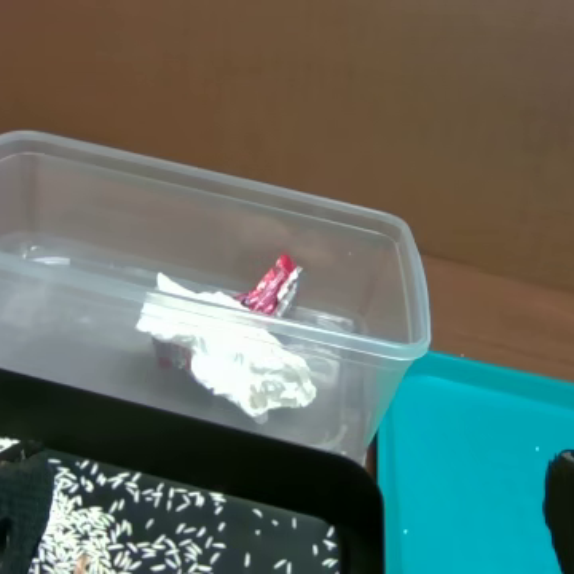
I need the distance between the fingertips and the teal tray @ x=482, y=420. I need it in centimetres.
32.0
